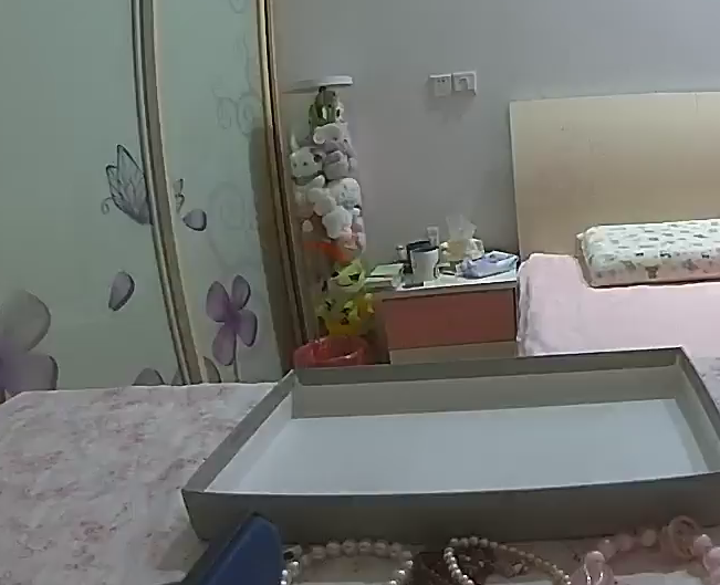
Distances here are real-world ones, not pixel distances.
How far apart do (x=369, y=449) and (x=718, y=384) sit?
0.281 metres

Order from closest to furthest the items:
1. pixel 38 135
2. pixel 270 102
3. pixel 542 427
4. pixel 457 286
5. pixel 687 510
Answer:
pixel 687 510, pixel 542 427, pixel 38 135, pixel 457 286, pixel 270 102

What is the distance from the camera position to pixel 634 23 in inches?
85.33

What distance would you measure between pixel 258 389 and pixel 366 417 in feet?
0.507

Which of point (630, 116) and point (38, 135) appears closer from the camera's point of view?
point (38, 135)

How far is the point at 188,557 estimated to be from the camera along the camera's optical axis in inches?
15.09

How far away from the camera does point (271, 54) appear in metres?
2.495

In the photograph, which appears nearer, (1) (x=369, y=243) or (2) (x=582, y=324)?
(2) (x=582, y=324)

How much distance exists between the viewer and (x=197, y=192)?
77.97 inches

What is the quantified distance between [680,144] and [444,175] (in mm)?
861

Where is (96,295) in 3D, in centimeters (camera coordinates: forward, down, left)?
(152.0, 0.1, 62.9)

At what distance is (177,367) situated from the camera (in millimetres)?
1842

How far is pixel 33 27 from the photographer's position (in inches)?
50.20

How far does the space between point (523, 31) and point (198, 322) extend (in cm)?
148.4

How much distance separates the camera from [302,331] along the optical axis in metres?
2.660

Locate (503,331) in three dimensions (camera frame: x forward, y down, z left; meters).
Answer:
(2.168, 0.125, -0.465)

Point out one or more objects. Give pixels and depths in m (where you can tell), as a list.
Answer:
- shallow grey tray [460,501]: 0.340 m
- thin pearl strand [515,584]
- bed [637,302]: 1.725 m

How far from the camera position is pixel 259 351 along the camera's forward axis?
2328 millimetres
